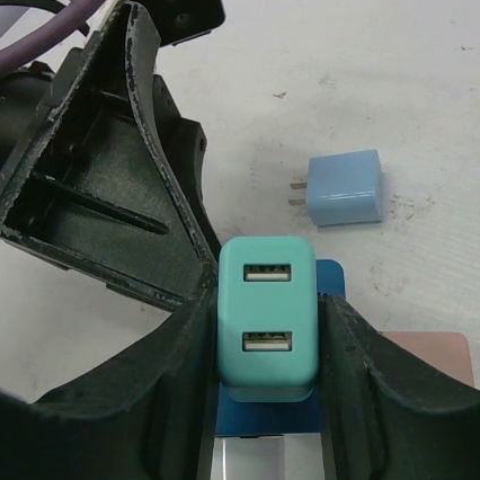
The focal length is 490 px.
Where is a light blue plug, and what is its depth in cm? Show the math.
Position in the image: (345, 179)
Edge pixels: (307, 191), (381, 185)
Span in the image = √((381 - 307)² + (191 - 185)²) = 74 px
Physical span ≈ 4.4 cm
Depth = focal length × physical span / span in the image = 490 × 4.4 / 74 = 29.1 cm
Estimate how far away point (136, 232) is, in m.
0.173
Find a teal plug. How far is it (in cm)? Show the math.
Position in the image: (268, 346)
Edge pixels: (268, 237), (268, 401)
Span in the image = 401 - 237 = 164 px
Physical span ≈ 4.2 cm
Depth = focal length × physical span / span in the image = 490 × 4.2 / 164 = 12.5 cm
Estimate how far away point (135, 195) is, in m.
0.177
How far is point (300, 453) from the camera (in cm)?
24.5
